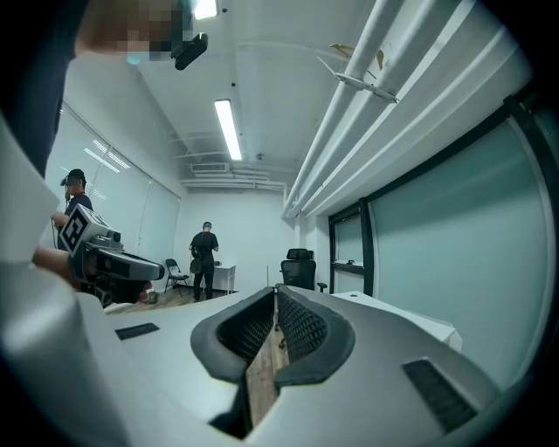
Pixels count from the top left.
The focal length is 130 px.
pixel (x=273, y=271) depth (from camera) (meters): 3.25
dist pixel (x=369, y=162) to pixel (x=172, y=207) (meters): 3.98
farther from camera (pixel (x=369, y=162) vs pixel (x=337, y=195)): pixel (x=337, y=195)
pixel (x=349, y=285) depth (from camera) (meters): 1.76
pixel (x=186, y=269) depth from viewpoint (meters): 2.89
